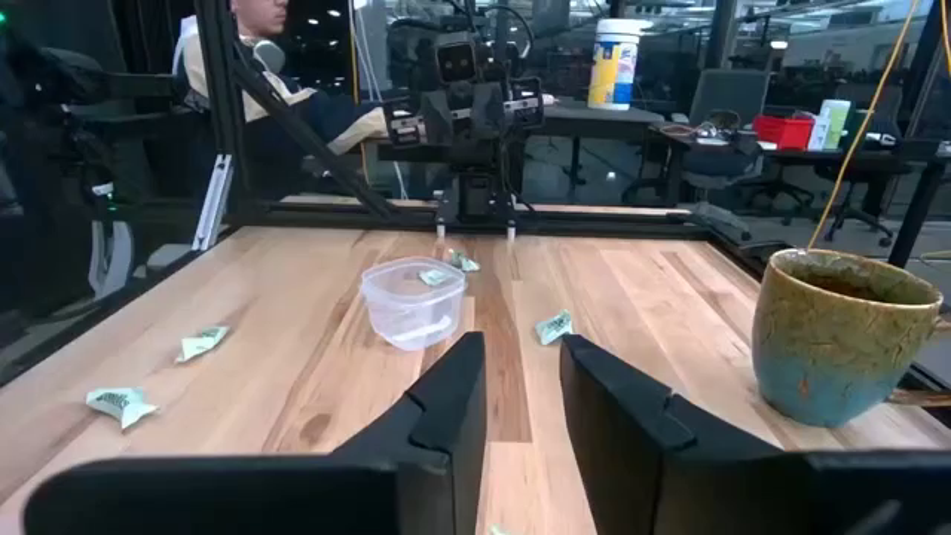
Question: Can you tell me whether the small pale green-and-white wrapper seen at <553, 327> or the mug is closer to the camera? Use a full sentence.
Answer: When the small pale green-and-white wrapper seen at <553, 327> and the mug are compared by distance to the camera, the closer is the mug.

Question: How long is the mug? Use a full sentence.
Answer: The longest side of the mug is approximately 132 mm.

